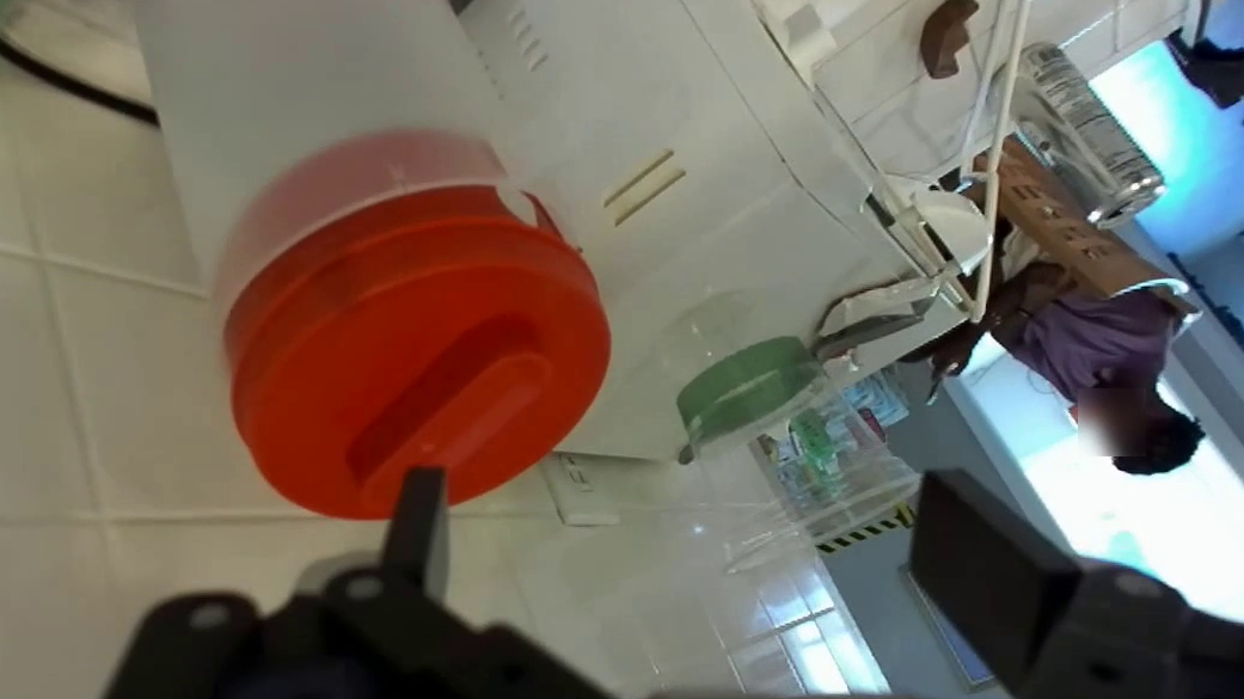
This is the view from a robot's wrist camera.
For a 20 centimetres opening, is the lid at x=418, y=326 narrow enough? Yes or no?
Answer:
Yes.
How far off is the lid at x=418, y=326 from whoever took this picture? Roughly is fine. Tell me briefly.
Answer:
From the viewpoint of this photo, the lid at x=418, y=326 is 23 centimetres away.
